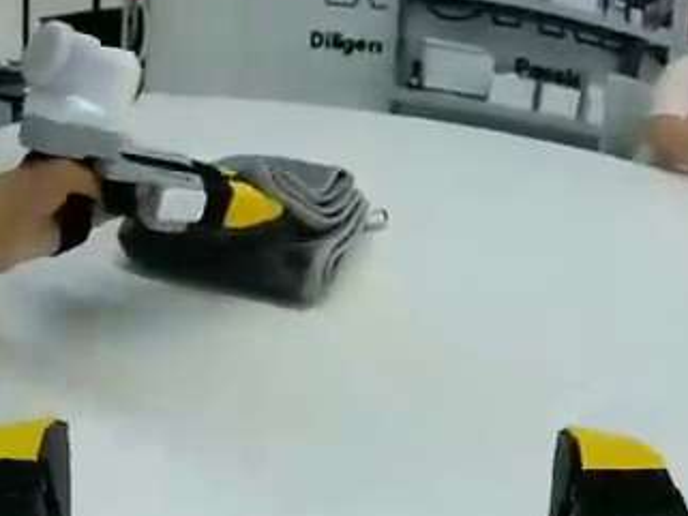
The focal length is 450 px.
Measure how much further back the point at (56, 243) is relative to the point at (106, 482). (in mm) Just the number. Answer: 63
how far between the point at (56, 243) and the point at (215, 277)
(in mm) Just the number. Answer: 129
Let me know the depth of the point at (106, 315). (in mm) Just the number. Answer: 289
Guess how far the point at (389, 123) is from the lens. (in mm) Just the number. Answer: 1011
